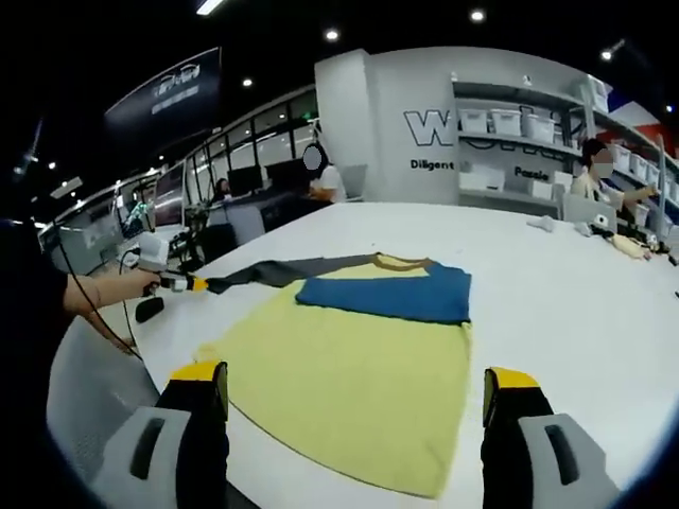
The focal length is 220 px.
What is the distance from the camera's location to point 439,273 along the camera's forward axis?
0.428 m

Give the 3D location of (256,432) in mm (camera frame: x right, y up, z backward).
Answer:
(-101, -177, -173)

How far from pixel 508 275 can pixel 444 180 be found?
2.367m

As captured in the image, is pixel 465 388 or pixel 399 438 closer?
pixel 399 438

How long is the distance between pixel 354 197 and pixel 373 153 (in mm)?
672

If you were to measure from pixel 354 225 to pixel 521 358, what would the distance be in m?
0.694

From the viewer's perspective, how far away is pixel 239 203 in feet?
7.485

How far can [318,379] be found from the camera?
0.793 ft

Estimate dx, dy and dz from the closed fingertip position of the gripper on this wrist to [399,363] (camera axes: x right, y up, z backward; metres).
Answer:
(0.047, -0.065, -0.125)

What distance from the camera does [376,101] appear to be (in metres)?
2.221

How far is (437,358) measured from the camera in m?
0.248

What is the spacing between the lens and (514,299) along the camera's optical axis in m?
0.321

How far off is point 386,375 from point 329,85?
3.071 meters

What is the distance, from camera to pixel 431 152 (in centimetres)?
229.8

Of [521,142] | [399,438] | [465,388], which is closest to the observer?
[399,438]

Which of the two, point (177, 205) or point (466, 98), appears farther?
point (466, 98)

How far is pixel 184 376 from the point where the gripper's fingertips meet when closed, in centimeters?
10.5

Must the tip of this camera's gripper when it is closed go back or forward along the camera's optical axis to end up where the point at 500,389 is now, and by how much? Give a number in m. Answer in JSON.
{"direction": "back", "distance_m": 0.059}

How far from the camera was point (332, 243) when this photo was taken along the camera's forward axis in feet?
2.181

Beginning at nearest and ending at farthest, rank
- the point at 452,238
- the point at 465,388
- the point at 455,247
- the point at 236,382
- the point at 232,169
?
the point at 465,388 → the point at 236,382 → the point at 455,247 → the point at 452,238 → the point at 232,169

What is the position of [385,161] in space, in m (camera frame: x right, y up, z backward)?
(0.427, 1.302, -2.583)

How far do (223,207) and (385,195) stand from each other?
2.043 meters

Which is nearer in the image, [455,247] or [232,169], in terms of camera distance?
[455,247]

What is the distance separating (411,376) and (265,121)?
465.8 centimetres

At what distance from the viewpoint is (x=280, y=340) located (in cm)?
30.8

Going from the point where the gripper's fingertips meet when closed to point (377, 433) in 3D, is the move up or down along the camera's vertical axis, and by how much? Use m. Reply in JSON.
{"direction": "down", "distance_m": 0.108}

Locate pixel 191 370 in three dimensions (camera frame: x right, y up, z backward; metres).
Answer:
(-0.078, -0.051, -0.080)
